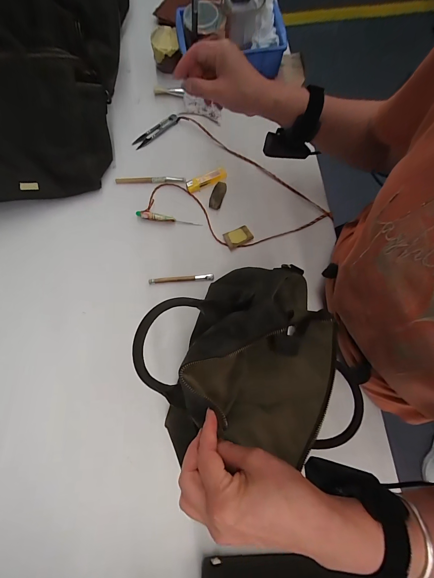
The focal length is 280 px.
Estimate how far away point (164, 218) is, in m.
0.49
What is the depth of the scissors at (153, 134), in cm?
54.1
